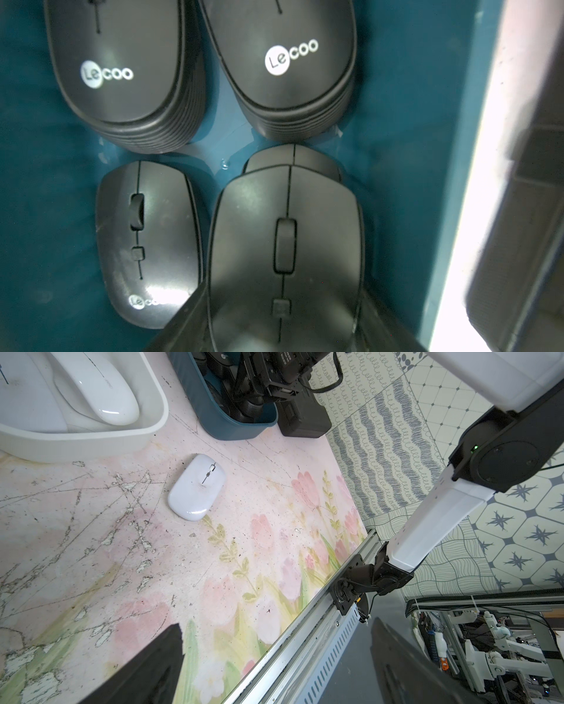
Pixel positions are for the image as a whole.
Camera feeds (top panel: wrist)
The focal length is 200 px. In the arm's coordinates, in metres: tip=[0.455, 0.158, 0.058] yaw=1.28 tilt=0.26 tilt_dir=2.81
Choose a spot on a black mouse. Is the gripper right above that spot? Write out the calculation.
Black mouse: at (287, 238)
Spot straight below the gripper: (280, 285)
Gap right in the image ≈ 0.001 m
Gap up in the image ≈ 0.035 m
Image right, in the arm's axes = (cos(yaw), sin(yaw)) = (cos(1.28), sin(1.28)) = (0.287, 0.958)
Image up, in the arm's axes = (-sin(yaw), cos(yaw)) = (-0.958, 0.287)
Move = gap right × image right + gap up × image up = 0.001 × (0.287, 0.958) + 0.035 × (-0.958, 0.287) = (-0.033, 0.011) m
Goal = tip + move = (0.455, 0.158) + (-0.033, 0.011) = (0.422, 0.169) m
Length of the move = √((-0.033)² + 0.011²) = 0.035 m
Lined up (within 0.02 m)? 0.035 ≥ 0.02, so no
